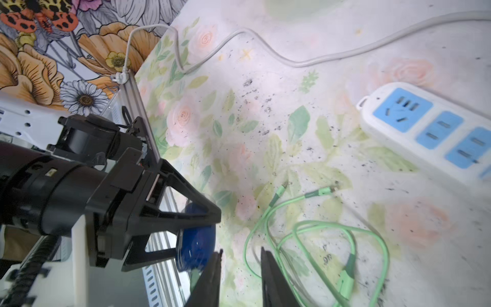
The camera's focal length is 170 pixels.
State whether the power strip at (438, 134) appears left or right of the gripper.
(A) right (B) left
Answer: (A)
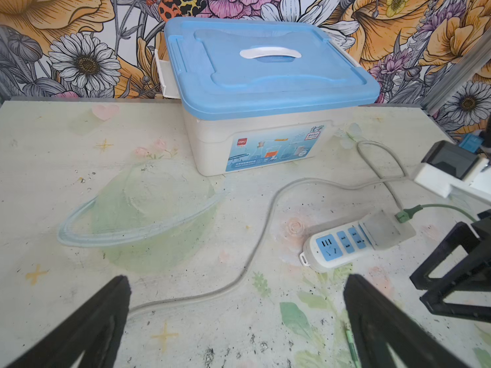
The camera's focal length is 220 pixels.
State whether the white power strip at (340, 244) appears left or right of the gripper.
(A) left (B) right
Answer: (B)
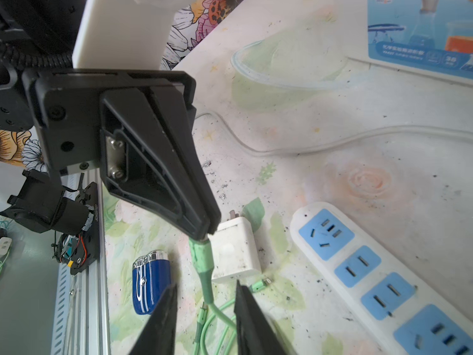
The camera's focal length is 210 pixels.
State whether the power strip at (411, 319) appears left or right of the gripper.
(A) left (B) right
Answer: (B)
